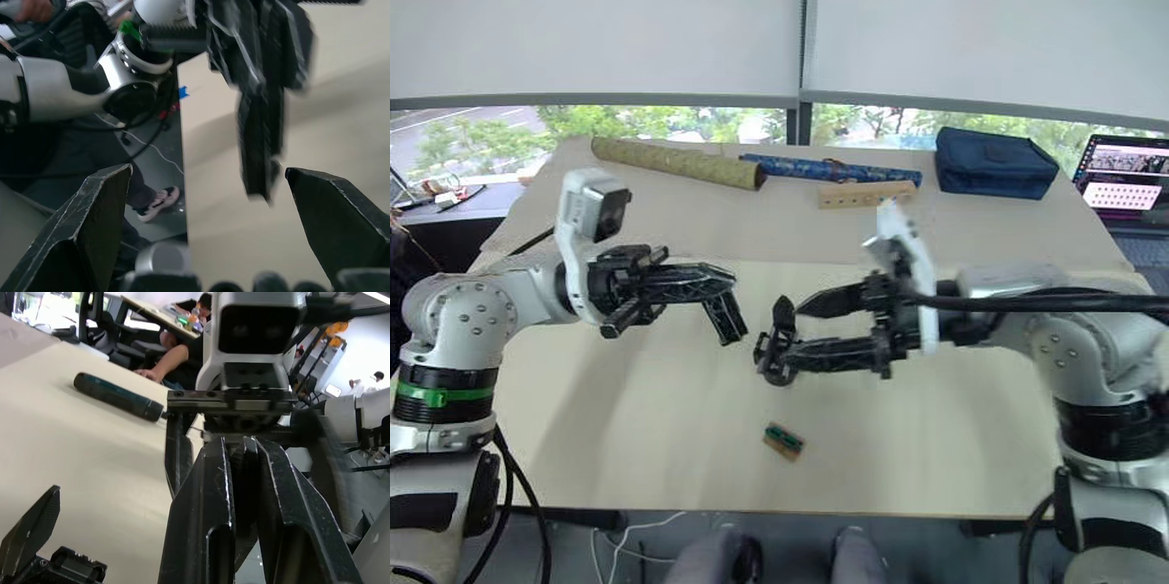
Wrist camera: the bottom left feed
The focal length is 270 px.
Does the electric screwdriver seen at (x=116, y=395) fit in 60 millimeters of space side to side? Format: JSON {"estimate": true}
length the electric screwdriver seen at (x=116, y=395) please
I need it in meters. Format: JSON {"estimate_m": 0.169}
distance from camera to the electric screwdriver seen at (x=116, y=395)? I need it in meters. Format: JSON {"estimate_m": 0.501}
